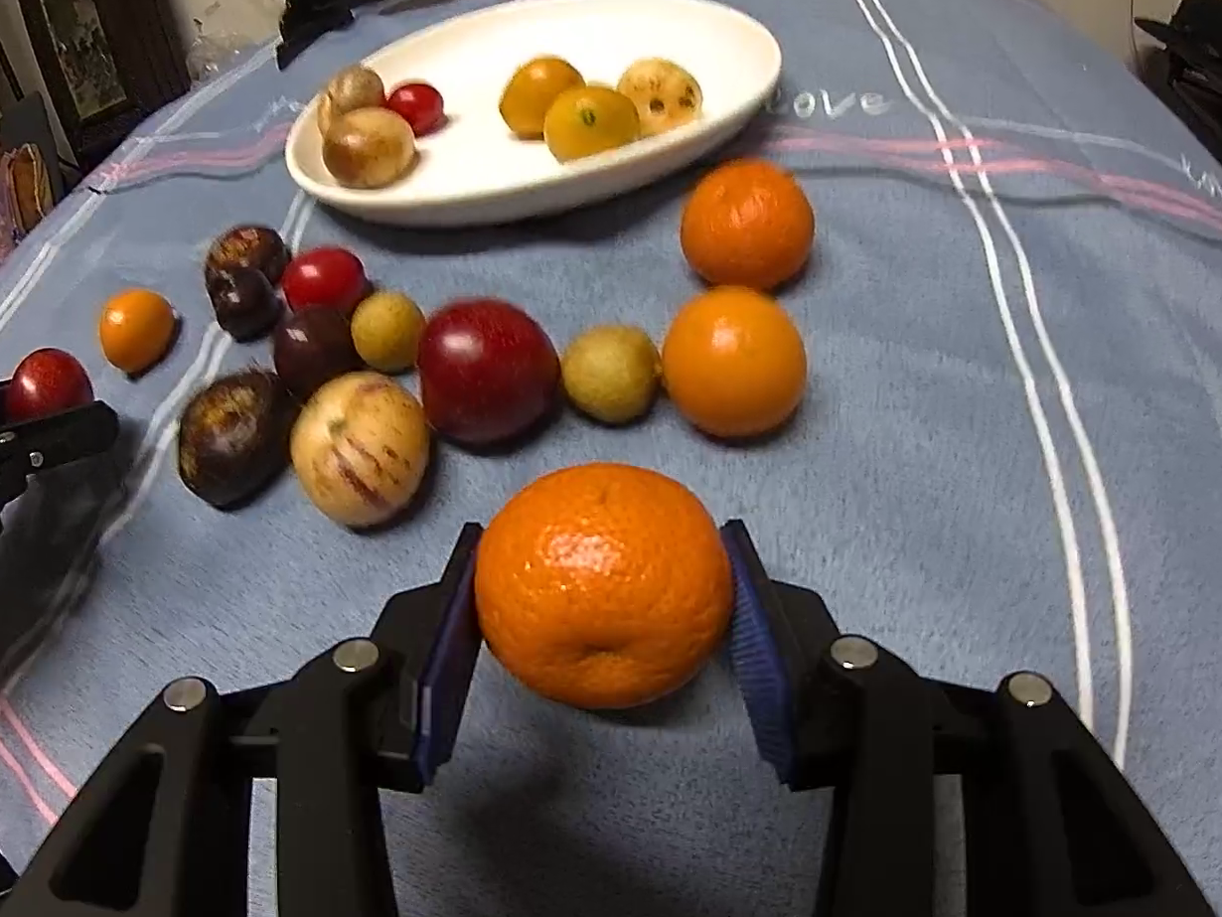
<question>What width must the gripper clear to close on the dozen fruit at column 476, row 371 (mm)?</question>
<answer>37mm.</answer>
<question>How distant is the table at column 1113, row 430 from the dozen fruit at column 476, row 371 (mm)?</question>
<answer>187mm.</answer>
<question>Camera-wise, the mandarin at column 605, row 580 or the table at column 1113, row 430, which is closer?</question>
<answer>The mandarin.</answer>
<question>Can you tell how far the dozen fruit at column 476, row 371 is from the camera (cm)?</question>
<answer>15.1cm.</answer>
